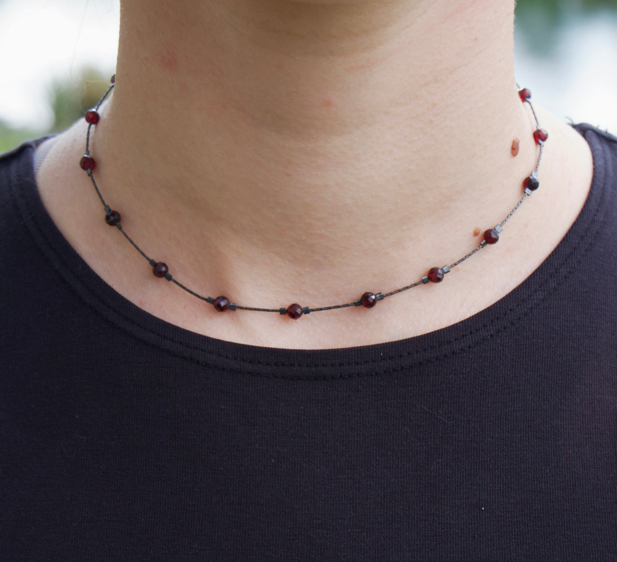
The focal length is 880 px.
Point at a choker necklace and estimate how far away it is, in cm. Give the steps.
Pixel: (298, 308)
Endpoints: (109, 223), (505, 223)
Span in the image = 505 − 109 = 396 px
Real span ≈ 11.0 cm
Depth = focal length × real span ÷ span in the image = 880 × 11.0 ÷ 396 = 24.4 cm
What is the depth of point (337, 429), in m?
0.230
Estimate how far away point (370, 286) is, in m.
0.241
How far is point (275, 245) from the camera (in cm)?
24.1
